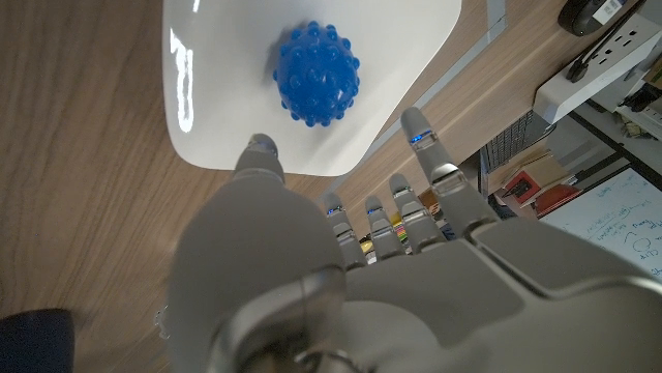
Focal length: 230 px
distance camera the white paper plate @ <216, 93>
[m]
~0.173 m.

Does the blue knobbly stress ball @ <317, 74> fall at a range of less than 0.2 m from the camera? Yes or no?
Yes.

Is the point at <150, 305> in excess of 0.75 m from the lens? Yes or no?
No.

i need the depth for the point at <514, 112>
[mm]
~429 mm.

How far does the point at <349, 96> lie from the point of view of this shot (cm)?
~15.8 cm.

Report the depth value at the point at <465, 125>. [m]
~0.391 m.

